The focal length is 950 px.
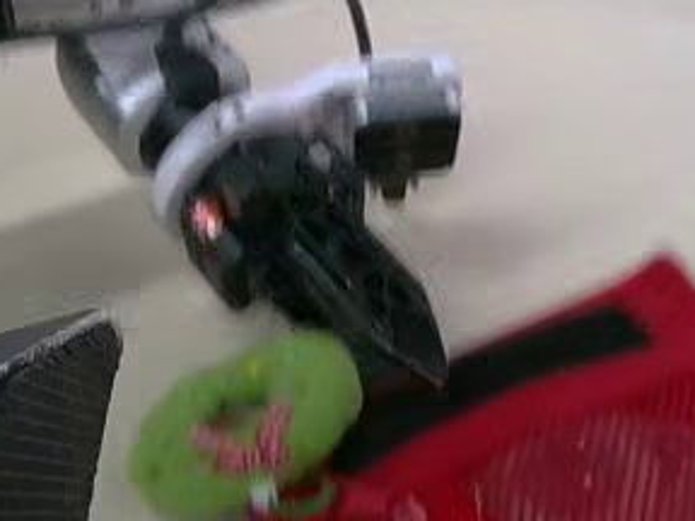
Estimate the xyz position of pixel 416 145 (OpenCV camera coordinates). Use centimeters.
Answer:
(2.5, -4.2, 34.8)

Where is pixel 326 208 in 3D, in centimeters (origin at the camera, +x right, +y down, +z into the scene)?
(-0.7, -1.7, 31.5)

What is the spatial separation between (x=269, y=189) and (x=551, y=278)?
0.396ft

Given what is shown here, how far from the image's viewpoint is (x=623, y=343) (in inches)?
12.94

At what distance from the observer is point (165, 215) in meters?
0.329

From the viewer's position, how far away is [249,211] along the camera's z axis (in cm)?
31.4

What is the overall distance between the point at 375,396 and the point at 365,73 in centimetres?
11.8

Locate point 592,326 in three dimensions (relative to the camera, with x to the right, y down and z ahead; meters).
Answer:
(0.087, 0.024, 0.335)

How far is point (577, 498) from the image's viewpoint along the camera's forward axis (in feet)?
0.921

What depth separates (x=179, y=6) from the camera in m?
0.354

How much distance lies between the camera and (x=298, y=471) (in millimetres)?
279

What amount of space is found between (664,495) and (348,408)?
0.099 meters

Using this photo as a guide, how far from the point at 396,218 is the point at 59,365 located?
31.3 cm

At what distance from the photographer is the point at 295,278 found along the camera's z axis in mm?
314

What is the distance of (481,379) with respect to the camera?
316mm

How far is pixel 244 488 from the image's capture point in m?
0.276
